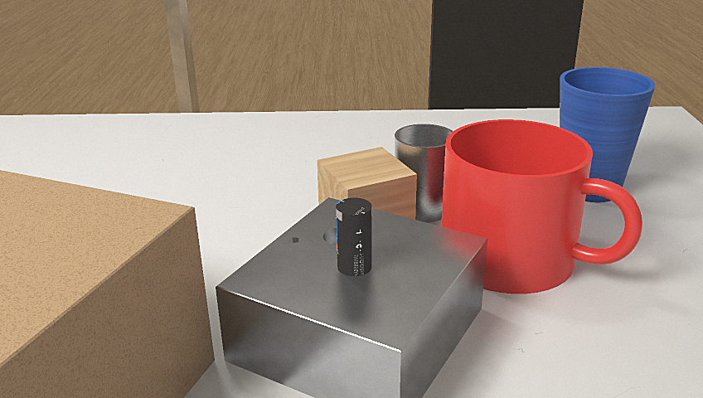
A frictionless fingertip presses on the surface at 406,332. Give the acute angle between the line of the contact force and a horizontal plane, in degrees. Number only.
90
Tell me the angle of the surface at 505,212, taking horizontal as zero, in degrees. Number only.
90
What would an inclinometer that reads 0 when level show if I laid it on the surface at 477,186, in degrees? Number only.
90
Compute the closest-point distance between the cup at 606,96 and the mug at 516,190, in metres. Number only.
0.052
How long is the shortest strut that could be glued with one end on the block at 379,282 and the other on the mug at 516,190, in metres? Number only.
0.020
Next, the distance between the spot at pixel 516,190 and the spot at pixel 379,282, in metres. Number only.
0.102
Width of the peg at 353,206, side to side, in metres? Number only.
0.019
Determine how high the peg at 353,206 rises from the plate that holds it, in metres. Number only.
0.037
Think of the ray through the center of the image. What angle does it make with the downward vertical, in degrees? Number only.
62
